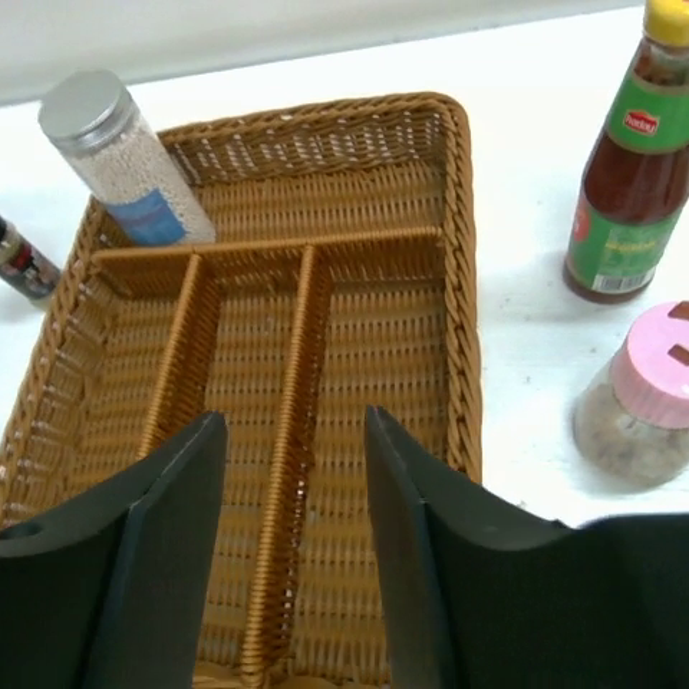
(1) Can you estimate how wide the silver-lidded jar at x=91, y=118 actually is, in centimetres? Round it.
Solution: about 5 centimetres
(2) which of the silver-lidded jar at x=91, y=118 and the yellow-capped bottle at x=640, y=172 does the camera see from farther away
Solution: the silver-lidded jar
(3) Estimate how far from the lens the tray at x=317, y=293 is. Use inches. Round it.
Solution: about 15 inches
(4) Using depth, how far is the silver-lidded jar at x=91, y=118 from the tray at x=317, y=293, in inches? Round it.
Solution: about 7 inches
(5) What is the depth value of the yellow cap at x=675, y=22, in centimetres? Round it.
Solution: about 21 centimetres
